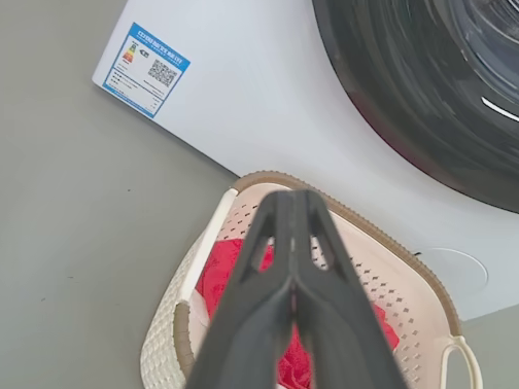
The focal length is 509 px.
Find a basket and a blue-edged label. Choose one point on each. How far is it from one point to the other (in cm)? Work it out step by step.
Basket: pixel (409, 300), depth ≈ 57.8 cm
Blue-edged label: pixel (146, 70), depth ≈ 58.6 cm
Gap across the image ≈ 40.0 cm
Depth gap = 58.6 − 57.8 = 0.8 cm
Distance = √(gap across the image² + depth gap²) = √(40.0² + 0.8²) = 40.0 cm
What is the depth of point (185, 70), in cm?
56.9
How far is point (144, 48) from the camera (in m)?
0.57
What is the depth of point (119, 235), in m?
0.56
